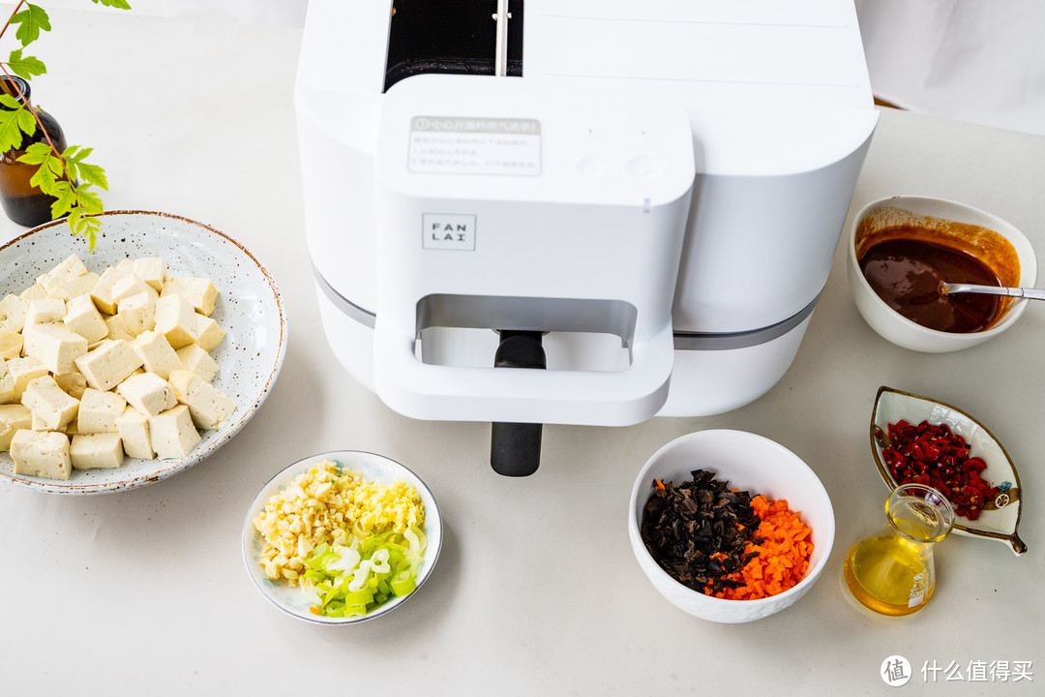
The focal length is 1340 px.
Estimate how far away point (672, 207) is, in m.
0.637
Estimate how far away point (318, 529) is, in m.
0.736
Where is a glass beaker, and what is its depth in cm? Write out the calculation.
Location: (900, 552)
Opposite edges: (872, 609), (932, 488)
Size in pixels = sqrt((932 - 872)^2 + (609 - 488)^2) = 135 px
Real size ≈ 7.5 cm
Depth = focal length * real size / size in pixels = 1340 * 7.5 / 135 = 74.4 cm
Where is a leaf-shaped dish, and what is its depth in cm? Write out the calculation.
Location: (979, 445)
Opposite edges: (879, 389), (1026, 546)
Size in pixels = sqrt((1026 - 879)^2 + (546 - 389)^2) = 215 px
Real size ≈ 12.6 cm
Depth = focal length * real size / size in pixels = 1340 * 12.6 / 215 = 78.5 cm
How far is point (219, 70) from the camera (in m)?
1.044
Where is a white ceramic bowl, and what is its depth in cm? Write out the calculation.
Location: (747, 475)
Opposite edges: (682, 436), (797, 599)
Size in pixels = sqrt((797 - 682)^2 + (599 - 436)^2) = 199 px
Real size ≈ 11.2 cm
Depth = focal length * real size / size in pixels = 1340 * 11.2 / 199 = 75.4 cm
